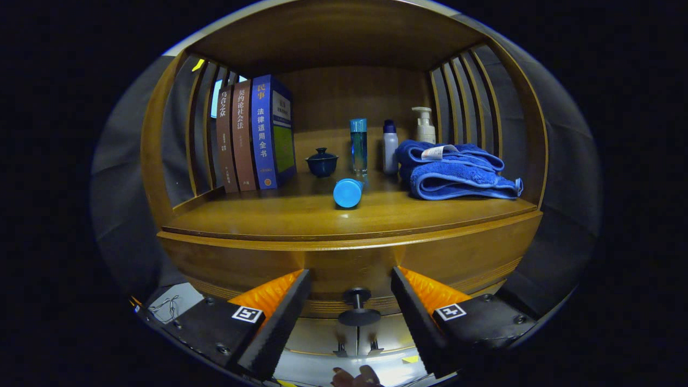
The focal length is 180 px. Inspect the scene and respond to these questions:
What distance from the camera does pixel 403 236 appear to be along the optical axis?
0.428 ft

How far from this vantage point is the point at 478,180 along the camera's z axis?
0.171m

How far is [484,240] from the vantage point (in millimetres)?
122

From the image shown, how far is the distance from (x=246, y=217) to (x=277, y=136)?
0.213 m

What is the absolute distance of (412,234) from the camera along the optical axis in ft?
0.436

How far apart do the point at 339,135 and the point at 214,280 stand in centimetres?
43.7

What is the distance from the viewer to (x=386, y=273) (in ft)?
0.421

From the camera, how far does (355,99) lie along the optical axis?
1.333ft

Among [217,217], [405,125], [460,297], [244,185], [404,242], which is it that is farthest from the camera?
[405,125]

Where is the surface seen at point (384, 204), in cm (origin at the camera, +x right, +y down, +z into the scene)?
(4.6, 1.4, 19.4)

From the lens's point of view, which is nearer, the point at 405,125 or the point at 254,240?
the point at 254,240

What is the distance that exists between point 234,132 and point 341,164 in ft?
0.933

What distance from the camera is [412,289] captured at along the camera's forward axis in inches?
3.63

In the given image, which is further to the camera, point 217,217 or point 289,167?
point 289,167

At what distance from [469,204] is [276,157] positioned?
0.322 m

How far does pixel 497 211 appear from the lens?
140 millimetres

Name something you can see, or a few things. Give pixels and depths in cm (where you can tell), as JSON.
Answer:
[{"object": "tall clear blue bottle", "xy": [358, 145]}, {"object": "pale pump bottle", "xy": [424, 125], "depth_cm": 34.4}, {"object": "wooden cabinet", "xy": [345, 259], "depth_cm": 12.4}, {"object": "small dark drawer knob", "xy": [358, 308]}, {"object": "blue cylinder", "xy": [348, 192], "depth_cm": 18.5}, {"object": "folded blue towel", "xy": [456, 169], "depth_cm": 18.2}]

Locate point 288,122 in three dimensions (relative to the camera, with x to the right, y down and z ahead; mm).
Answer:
(-135, -200, 388)
